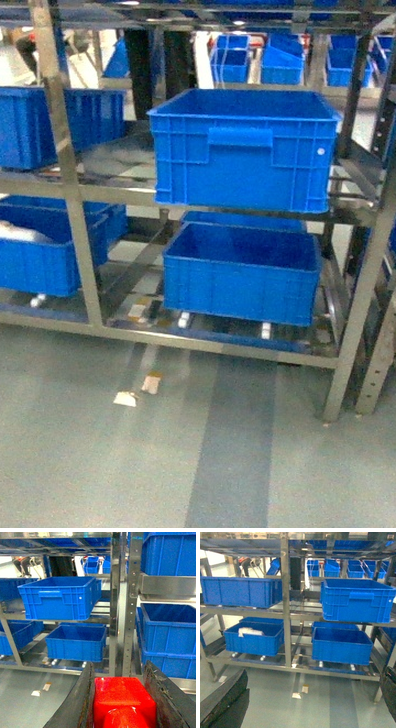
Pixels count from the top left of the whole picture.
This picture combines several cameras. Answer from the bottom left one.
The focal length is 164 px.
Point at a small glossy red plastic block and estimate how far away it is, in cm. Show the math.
Location: (122, 701)
Opposite edges: (93, 702), (155, 702)
Apparent span = 155 − 93 = 62 px
True span ≈ 2.9 cm
Distance from the camera = focal length × true span / apparent span = 164 × 2.9 / 62 = 7.7 cm
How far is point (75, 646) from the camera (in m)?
1.168
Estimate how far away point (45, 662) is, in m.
1.422
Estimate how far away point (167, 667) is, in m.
0.899
